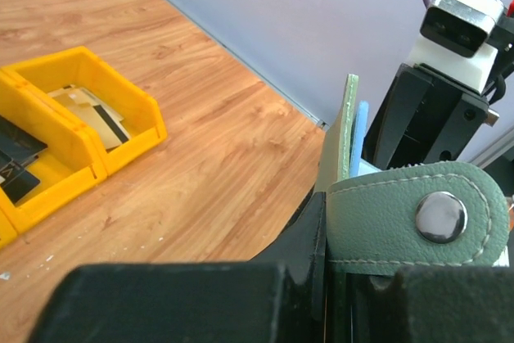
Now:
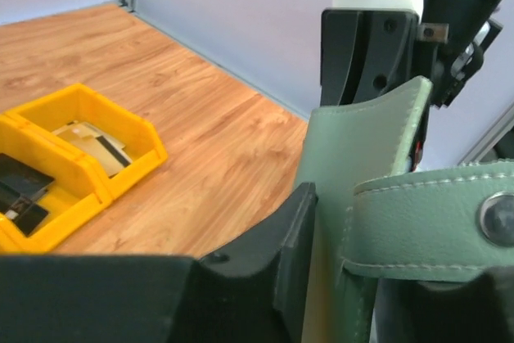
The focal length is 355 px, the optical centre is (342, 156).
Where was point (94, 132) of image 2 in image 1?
[92, 100]
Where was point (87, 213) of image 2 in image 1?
[81, 186]
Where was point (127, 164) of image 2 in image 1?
[125, 138]
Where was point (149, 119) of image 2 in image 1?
[150, 93]
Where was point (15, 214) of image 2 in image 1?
[2, 179]
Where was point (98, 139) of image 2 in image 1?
[96, 108]
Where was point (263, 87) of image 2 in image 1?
[267, 75]
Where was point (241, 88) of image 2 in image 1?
[244, 72]
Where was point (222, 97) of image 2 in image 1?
[225, 80]
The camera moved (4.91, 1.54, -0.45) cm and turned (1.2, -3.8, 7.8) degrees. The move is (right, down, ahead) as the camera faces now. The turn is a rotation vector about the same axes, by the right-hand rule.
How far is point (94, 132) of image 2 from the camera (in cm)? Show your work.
In image 1: (92, 100)
Lens distortion: small
Without the rotation = (92, 100) rotated by (-1.2, 3.8, -7.8) degrees = (122, 141)
Shift in x = 122 - 94 = 28 px
Pixels from centre = 122 - 342 = -220 px
Depth = (focal length × move right - pixels from centre × move ahead) / shift = (355 × 4.91 - (-220) × (-0.45)) / 28 = (1743.05 - 99) / 28 = 1644.05 / 28 = 58.7 cm
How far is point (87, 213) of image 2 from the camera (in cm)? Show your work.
In image 1: (81, 186)
Lens distortion: small
Without the rotation = (81, 186) rotated by (-1.2, 3.8, -7.8) degrees = (121, 224)
Shift in x = 121 - 87 = 34 px
Pixels from centre = 121 - 342 = -221 px
Depth = (focal length × move right - pixels from centre × move ahead) / shift = (355 × 4.91 - (-221) × (-0.45)) / 34 = (1743.05 - 99.45) / 34 = 1643.6 / 34 = 48.3 cm
